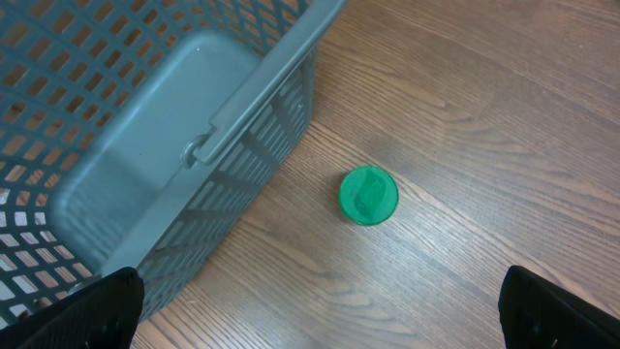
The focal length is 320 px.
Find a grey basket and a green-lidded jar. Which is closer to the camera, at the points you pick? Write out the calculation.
Grey basket: pixel (156, 93), depth ≈ 44.5 cm
Green-lidded jar: pixel (369, 188), depth ≈ 35.0 cm
Depths: 35.0 < 44.5
Closer to the camera: green-lidded jar
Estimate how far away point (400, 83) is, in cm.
45.2
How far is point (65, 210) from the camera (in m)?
0.420
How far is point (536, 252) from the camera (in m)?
0.396
